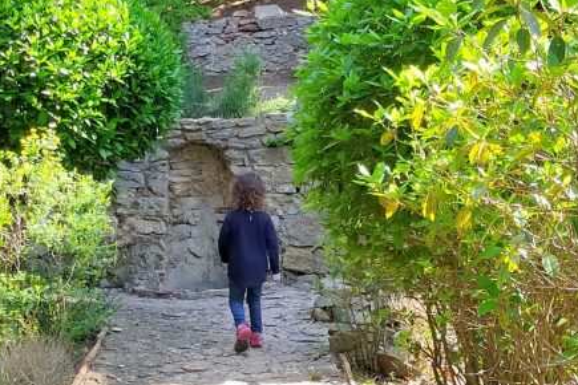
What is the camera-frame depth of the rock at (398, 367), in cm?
701.8
